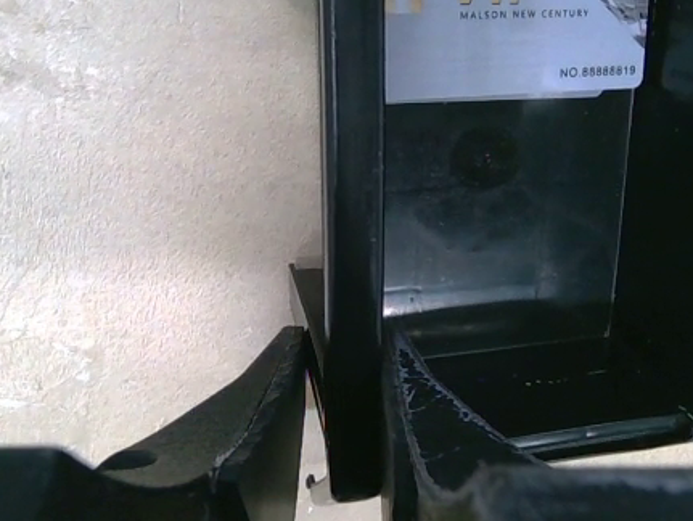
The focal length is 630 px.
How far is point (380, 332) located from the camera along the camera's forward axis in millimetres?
118

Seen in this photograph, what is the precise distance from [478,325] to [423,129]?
67 millimetres

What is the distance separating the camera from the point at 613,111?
0.187 m

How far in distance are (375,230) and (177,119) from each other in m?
0.084

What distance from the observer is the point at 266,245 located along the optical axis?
0.185 m

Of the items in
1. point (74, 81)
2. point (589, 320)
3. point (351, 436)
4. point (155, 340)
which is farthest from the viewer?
point (589, 320)

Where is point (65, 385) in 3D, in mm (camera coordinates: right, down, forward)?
(-82, 36, 187)

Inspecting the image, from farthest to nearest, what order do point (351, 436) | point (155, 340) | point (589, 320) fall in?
1. point (589, 320)
2. point (155, 340)
3. point (351, 436)

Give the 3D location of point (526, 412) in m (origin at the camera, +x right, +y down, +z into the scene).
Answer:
(0.051, 0.043, 0.175)

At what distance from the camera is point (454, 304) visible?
199 mm

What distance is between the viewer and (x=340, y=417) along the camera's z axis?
120 mm

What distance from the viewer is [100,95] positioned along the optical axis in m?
0.164

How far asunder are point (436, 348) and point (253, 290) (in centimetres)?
6.1

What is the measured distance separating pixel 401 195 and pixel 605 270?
0.076 m

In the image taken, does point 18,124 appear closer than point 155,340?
Yes

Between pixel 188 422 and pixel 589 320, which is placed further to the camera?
pixel 589 320

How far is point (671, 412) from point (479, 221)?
7.7 cm

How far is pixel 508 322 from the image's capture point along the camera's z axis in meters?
0.203

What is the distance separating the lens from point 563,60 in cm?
17.5

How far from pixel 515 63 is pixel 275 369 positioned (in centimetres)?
11.4

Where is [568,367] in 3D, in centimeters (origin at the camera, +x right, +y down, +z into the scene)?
(7.0, 3.4, 19.5)

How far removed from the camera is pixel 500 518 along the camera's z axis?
0.104 ft

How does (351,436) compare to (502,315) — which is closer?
(351,436)
